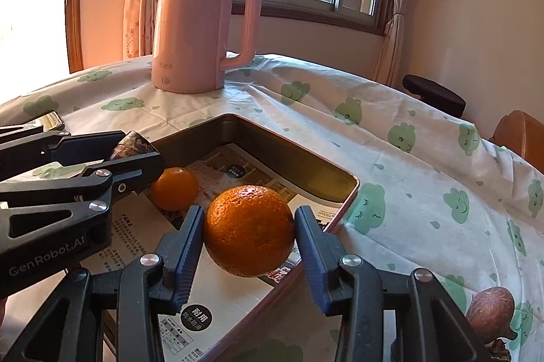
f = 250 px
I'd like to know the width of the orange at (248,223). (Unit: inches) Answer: ~1.6 inches.
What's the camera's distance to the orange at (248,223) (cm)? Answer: ~10.3 centimetres.
